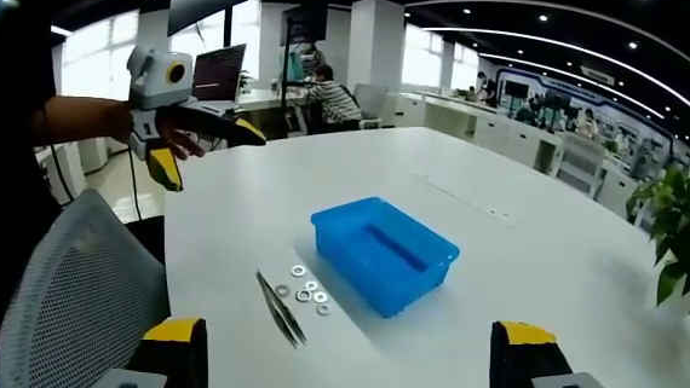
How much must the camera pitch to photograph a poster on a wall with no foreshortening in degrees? 27°
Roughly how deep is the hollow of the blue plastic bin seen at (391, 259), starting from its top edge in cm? 5.1 cm
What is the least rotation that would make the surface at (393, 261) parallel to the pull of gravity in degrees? 89°
